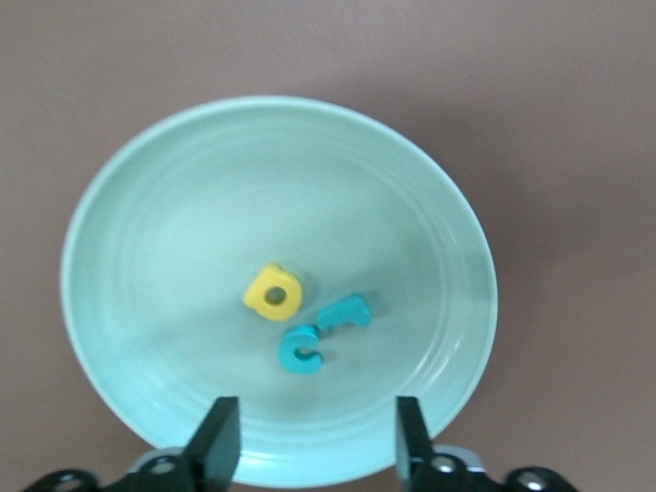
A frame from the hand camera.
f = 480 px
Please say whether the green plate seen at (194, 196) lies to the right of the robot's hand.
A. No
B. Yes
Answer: A
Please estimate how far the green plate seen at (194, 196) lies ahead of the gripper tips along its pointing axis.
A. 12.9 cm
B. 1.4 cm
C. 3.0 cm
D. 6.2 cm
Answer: D
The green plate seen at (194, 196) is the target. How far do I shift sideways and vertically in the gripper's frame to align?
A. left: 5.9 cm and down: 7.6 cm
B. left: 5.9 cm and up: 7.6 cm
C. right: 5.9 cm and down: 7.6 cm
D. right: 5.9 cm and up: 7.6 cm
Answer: B
